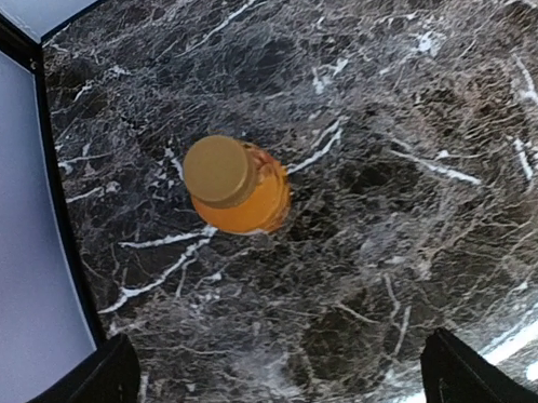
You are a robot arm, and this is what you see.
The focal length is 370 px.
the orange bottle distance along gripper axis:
112 mm.
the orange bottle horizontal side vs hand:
Left.
